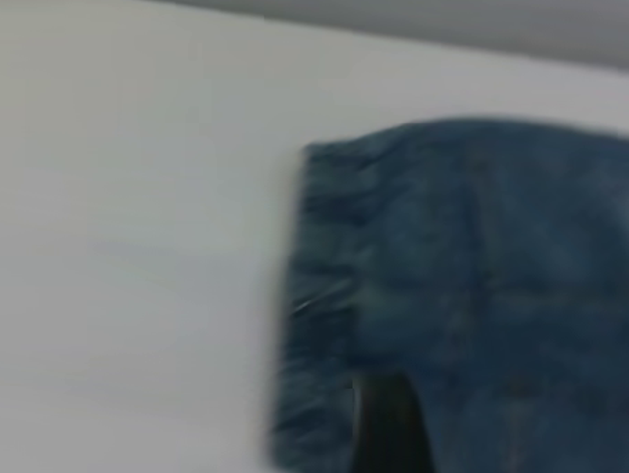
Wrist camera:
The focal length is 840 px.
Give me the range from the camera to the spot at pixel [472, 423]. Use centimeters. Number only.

50.9

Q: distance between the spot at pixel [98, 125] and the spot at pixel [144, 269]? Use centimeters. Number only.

12.9

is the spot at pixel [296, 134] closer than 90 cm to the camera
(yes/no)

Yes

